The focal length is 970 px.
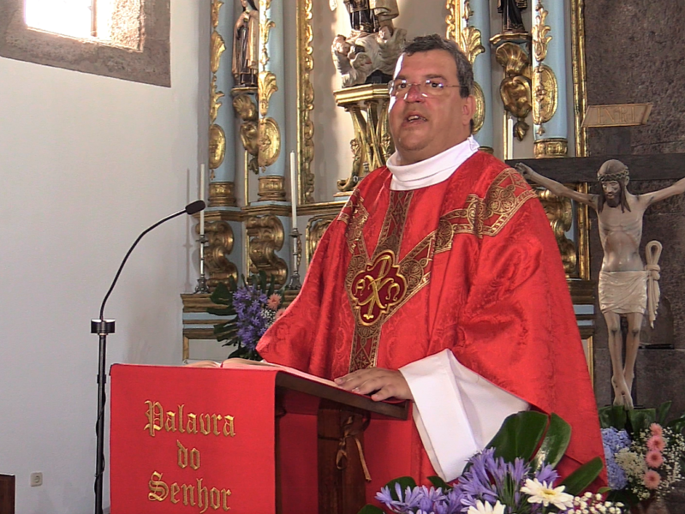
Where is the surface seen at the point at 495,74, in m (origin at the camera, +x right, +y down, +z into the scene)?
(0.81, -0.97, 5.14)

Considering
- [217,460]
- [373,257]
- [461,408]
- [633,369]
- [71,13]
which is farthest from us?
[71,13]

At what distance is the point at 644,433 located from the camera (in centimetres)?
366

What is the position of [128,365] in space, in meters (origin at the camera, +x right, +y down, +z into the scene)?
(-0.47, 0.24, 2.15)

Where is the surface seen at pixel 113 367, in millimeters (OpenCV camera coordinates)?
(-506, 245, 2150)

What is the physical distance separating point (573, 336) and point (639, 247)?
2326 millimetres

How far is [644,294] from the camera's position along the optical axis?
14.1 feet

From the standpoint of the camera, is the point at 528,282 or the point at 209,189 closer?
the point at 528,282

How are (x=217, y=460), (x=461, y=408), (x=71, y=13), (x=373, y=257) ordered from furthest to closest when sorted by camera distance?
(x=71, y=13)
(x=373, y=257)
(x=461, y=408)
(x=217, y=460)

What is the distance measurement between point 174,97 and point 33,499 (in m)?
2.56

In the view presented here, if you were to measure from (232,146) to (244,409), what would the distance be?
14.6ft

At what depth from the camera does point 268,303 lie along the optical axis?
4906 mm

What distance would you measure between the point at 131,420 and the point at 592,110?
286 cm

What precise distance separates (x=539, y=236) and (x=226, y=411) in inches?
37.7

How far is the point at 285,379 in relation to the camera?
1862 millimetres

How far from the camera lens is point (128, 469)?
2.12m

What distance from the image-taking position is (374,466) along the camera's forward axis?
8.12 feet

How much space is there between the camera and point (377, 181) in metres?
2.99

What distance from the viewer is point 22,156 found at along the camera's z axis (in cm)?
534

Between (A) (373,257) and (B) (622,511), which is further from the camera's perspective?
(A) (373,257)

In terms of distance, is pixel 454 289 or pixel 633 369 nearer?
pixel 454 289

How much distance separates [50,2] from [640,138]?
354cm

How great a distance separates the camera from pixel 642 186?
4.73 meters
